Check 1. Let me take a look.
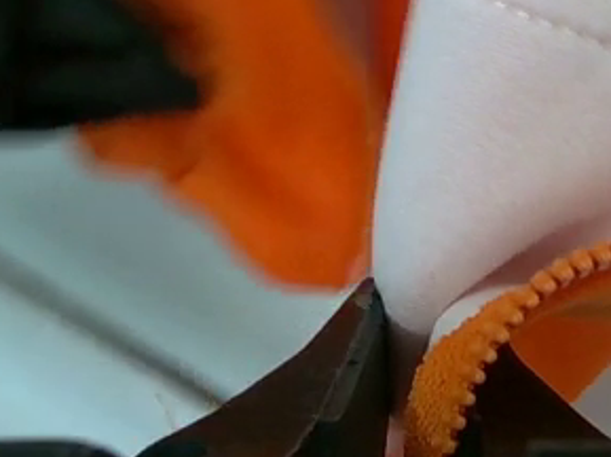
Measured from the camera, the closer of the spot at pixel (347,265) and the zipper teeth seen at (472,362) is the zipper teeth seen at (472,362).
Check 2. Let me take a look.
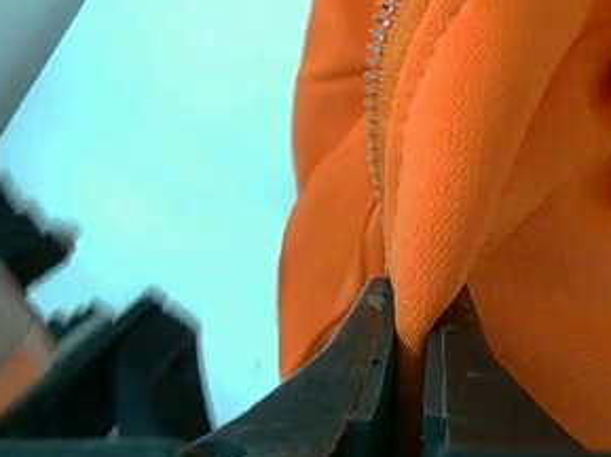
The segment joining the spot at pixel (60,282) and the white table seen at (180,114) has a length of 150 mm.
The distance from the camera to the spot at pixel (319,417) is 87 mm.
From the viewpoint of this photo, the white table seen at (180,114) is 610 mm away.
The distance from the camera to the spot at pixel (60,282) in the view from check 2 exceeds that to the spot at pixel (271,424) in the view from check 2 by 552 mm.
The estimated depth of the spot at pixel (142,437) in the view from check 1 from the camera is 363 mm.
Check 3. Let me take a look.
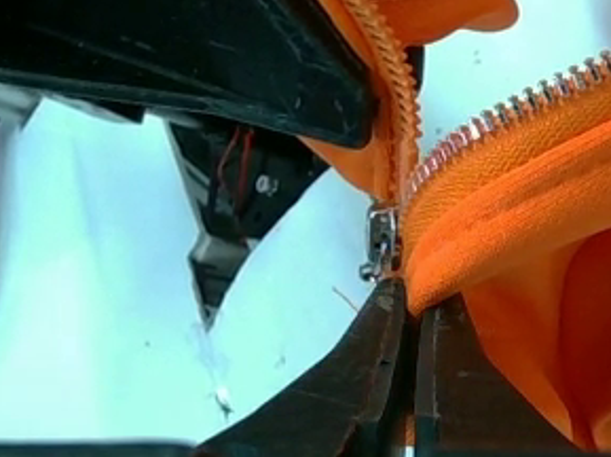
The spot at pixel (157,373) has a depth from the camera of 548 mm.
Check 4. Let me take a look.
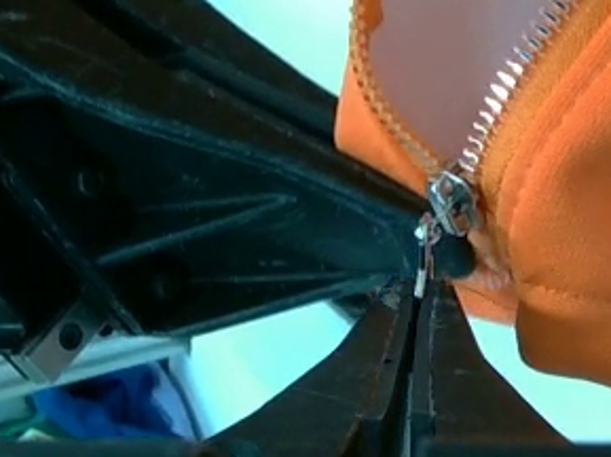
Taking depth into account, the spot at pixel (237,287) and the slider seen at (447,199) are 62 mm apart.
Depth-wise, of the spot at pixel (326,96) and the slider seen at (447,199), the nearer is the slider seen at (447,199).
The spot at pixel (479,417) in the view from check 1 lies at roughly 85 mm from the camera.
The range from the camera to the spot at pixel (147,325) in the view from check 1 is 357 mm.
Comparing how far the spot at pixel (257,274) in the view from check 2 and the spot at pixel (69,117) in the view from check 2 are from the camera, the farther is the spot at pixel (69,117) in the view from check 2.
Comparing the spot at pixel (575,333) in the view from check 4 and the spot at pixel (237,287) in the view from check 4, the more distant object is the spot at pixel (237,287) in the view from check 4.
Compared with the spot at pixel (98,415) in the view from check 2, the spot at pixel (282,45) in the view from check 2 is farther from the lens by 327 mm.
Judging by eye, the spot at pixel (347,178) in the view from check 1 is 263 mm from the camera.
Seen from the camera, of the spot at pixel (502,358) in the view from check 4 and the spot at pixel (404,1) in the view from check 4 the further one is the spot at pixel (502,358) in the view from check 4.
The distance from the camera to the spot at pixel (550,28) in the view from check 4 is 123 mm.
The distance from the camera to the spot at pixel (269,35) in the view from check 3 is 136 mm.
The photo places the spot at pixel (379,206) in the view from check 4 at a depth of 157 mm.
